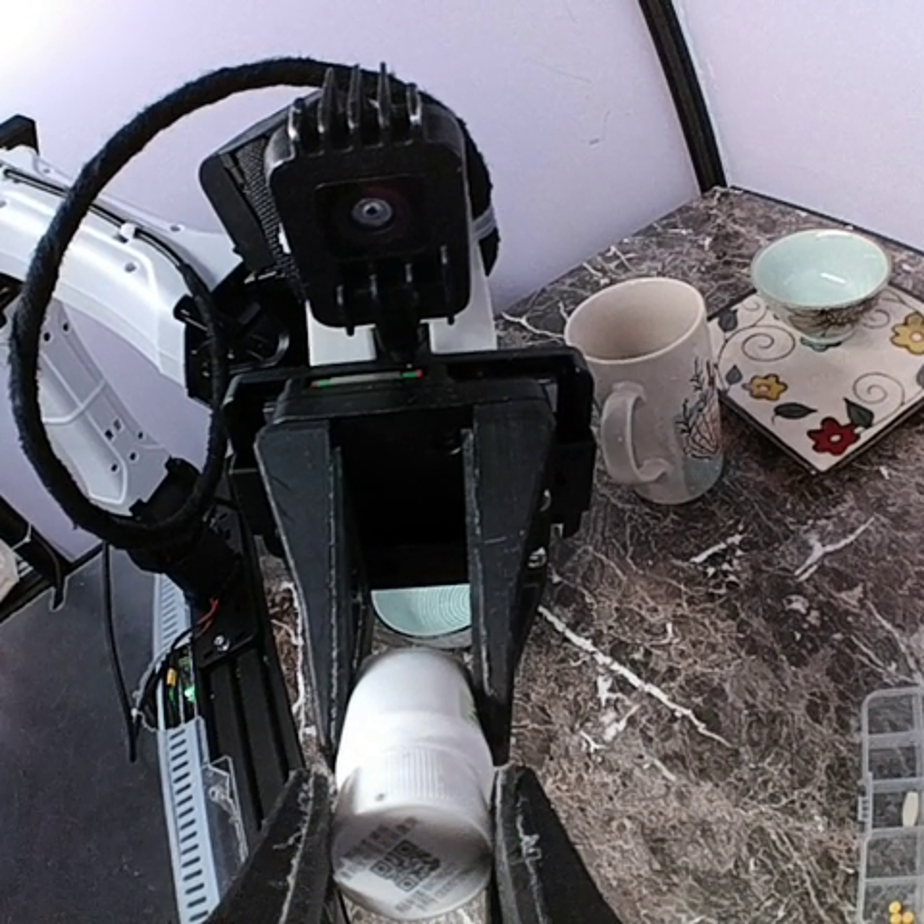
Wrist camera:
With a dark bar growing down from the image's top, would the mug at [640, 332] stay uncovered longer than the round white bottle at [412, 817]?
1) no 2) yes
1) no
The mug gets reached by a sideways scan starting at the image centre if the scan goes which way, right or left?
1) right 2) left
1) right
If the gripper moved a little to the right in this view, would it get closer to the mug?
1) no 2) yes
2) yes
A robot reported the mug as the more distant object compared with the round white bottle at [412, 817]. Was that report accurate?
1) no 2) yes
2) yes
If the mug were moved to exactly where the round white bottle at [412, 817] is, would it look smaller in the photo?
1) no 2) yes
1) no
